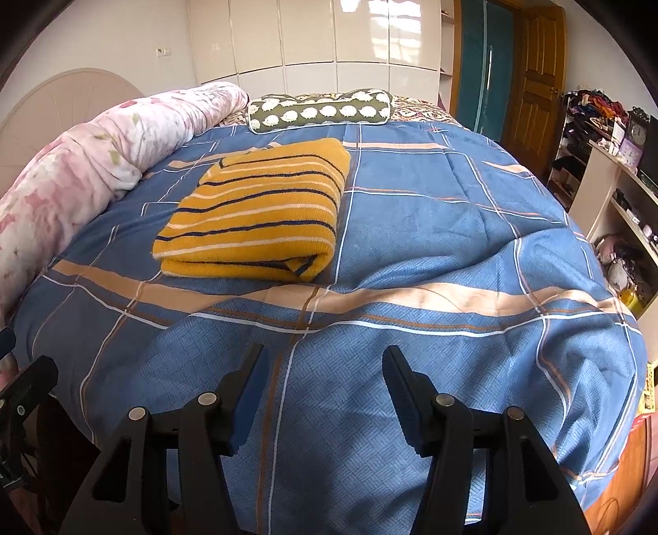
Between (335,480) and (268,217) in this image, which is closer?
(335,480)

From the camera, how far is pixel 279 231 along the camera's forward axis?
21.8 centimetres

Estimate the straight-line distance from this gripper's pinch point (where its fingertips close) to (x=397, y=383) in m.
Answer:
0.048

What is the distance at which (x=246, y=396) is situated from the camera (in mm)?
81

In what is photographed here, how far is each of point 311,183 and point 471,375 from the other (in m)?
0.234

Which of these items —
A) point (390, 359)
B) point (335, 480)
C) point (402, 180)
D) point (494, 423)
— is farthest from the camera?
point (402, 180)

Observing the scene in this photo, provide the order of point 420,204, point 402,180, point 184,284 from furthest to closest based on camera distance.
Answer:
point 402,180 → point 420,204 → point 184,284

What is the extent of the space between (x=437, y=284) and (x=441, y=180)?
257 millimetres

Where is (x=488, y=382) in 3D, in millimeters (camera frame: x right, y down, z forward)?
(123, 74, 151)

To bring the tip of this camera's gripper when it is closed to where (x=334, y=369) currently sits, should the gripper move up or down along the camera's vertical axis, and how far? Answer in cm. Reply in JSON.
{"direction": "down", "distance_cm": 2.5}

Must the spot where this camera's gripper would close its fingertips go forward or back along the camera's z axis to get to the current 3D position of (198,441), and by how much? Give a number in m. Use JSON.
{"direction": "back", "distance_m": 0.076}

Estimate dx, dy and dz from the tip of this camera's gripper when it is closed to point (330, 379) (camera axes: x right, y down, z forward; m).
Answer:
(0.003, 0.031, 0.041)

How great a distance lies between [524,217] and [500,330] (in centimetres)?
24.2

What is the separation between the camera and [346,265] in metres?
0.240

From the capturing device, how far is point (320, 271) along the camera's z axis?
0.707ft

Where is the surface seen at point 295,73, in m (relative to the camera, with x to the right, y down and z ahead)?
(-0.234, -1.672, 1.497)

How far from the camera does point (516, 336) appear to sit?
16.9 centimetres

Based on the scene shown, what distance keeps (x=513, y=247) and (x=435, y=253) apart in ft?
0.336

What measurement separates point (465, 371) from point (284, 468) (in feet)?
0.485

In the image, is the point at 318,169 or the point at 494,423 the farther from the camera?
the point at 318,169

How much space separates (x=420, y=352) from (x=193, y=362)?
0.178m

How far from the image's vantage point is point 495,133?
2.214 metres

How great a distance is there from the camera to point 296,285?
0.214m

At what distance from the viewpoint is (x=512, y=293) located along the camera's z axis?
205 millimetres

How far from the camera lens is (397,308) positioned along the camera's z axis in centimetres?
19.7

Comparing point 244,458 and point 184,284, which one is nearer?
point 244,458

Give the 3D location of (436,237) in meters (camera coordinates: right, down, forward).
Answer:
(0.129, -0.053, 0.269)
